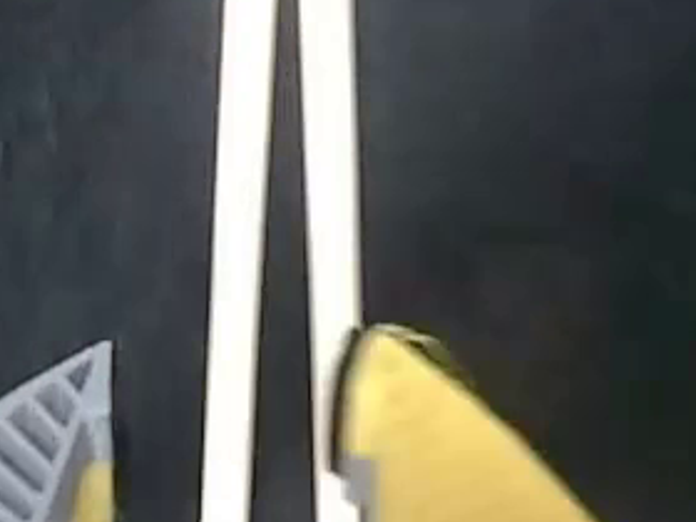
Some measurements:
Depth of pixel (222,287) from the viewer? ~139 mm
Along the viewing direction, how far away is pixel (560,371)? ~148 mm
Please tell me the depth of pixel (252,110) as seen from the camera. ~135 mm
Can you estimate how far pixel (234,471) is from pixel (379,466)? ~38 mm
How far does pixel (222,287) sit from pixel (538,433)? ~44 mm
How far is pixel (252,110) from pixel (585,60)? ~40 mm
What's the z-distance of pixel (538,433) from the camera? ~149 mm
